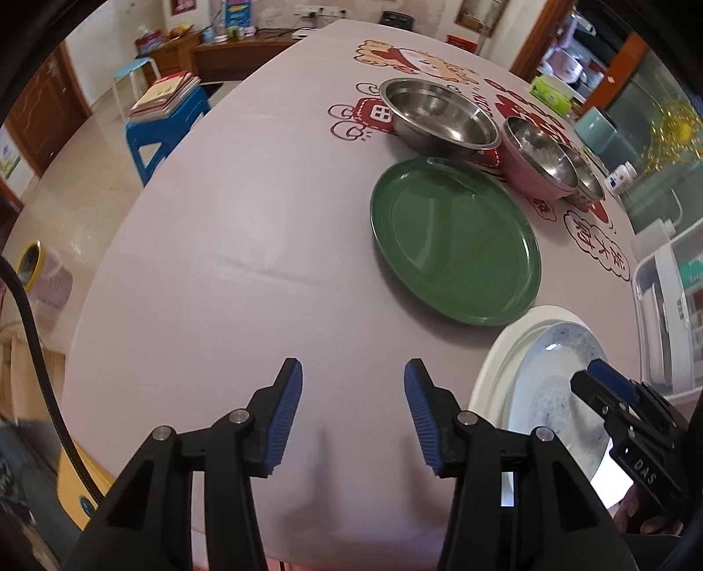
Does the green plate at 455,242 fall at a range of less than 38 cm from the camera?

Yes

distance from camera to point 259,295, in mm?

191 mm

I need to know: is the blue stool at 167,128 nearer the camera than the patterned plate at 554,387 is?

No

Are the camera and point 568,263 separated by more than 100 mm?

Yes

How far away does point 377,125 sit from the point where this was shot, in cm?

27.9 cm

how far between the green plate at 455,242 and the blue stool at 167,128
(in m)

1.008 m

